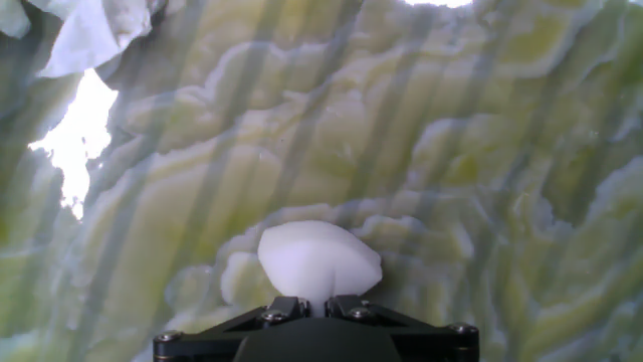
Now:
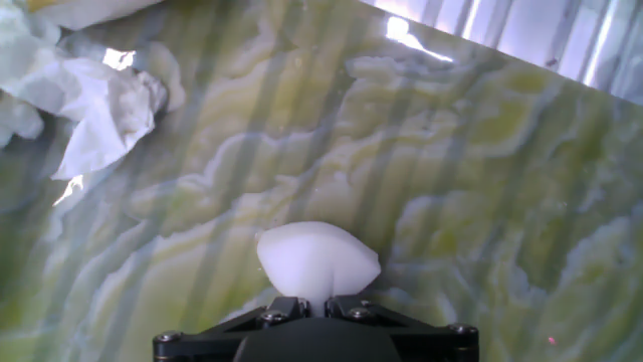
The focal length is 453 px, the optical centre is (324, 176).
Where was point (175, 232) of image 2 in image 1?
[173, 149]
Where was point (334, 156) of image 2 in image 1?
[348, 72]
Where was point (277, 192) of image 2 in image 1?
[285, 110]
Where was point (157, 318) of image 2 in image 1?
[153, 240]
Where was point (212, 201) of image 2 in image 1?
[214, 117]
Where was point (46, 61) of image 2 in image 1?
out of view
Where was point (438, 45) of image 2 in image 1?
out of view
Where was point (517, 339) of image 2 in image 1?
[537, 275]
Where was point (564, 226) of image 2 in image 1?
[595, 156]
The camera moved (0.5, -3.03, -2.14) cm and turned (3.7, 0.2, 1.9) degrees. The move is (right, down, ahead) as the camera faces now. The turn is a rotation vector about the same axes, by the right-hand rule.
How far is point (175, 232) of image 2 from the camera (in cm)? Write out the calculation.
Same point in image 1: (173, 149)
Lens distortion: small
With the camera's turn undone = (173, 149) rotated by (-3.7, -0.2, -1.9) degrees = (171, 183)
Shift in y = 183 - 232 = -49 px
Pixels from centre = 183 - 176 = 7 px
Depth = (focal length · move down - pixels from centre · move ahead) / shift = (453 · (-3.03) - 7 · (-2.14)) / (-49) = (-1372.59 - (-14.98)) / (-49) = -1357.61 / (-49) = 27.7 cm
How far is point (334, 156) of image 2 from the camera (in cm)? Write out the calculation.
Same point in image 1: (348, 72)
Lens distortion: small
With the camera's turn undone = (348, 72) rotated by (-3.7, -0.2, -1.9) degrees = (343, 102)
Shift in y = 102 - 156 = -54 px
Pixels from centre = 102 - 176 = -74 px
Depth = (focal length · move down - pixels from centre · move ahead) / shift = (453 · (-3.03) - (-74) · (-2.14)) / (-54) = (-1372.59 - 158.36) / (-54) = -1530.95 / (-54) = 28.4 cm
